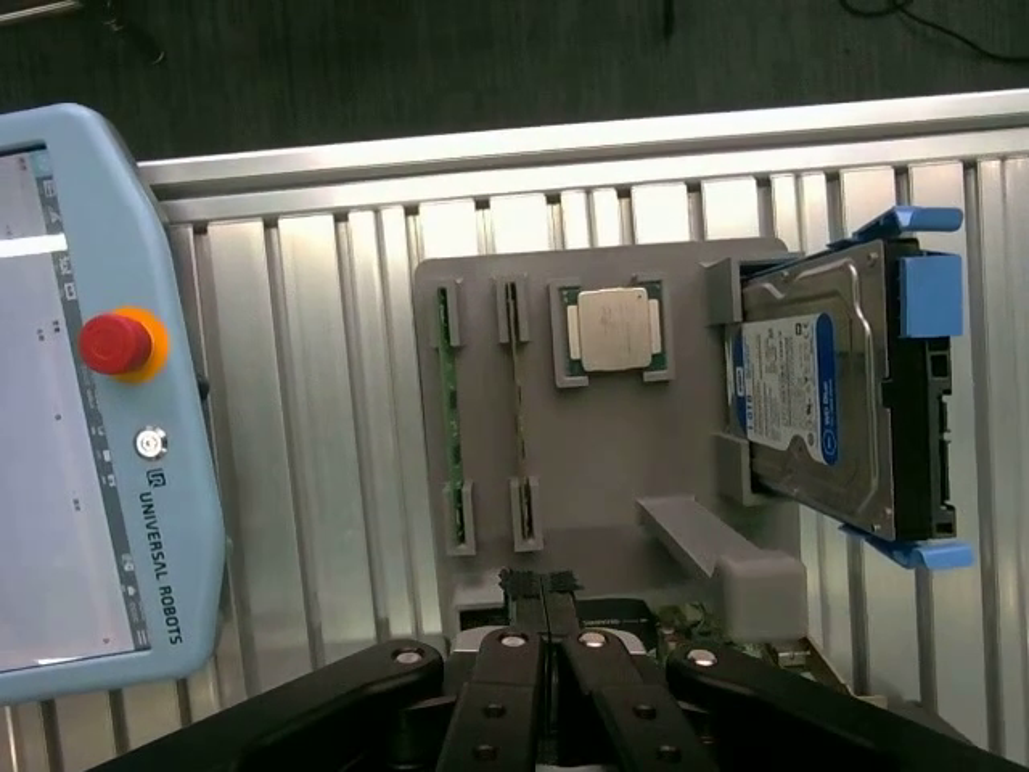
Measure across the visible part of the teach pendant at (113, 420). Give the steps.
Physical size ≈ 28.8 cm
Edges: (113, 127), (113, 689)
Apparent size = 689 - 127 = 562 px
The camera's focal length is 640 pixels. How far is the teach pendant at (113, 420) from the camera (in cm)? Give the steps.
Depth = focal length · physical size / apparent size = 640 · 28.8 / 562 = 32.8 cm
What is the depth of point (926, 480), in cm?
20.9
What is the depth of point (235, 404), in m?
0.36
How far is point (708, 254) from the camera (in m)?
0.35
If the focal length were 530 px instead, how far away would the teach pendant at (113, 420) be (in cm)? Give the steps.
Depth = focal length · physical size / apparent size = 530 · 28.8 / 562 = 27.2 cm
